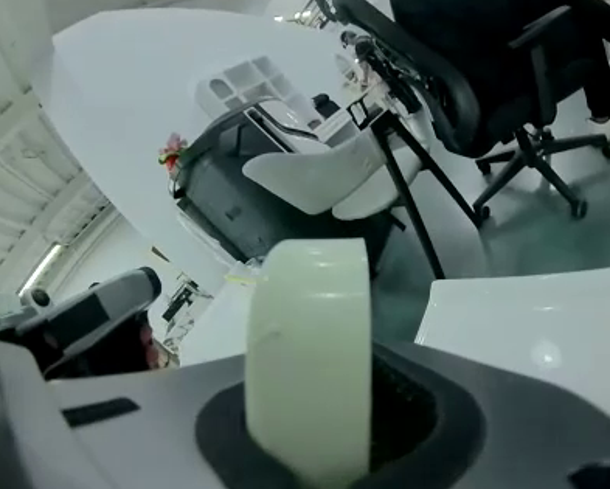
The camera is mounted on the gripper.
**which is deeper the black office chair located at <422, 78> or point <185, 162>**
point <185, 162>

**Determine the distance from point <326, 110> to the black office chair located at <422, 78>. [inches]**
102

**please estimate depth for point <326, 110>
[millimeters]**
2856

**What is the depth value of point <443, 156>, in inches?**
57

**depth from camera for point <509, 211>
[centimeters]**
73

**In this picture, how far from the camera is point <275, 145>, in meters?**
1.04

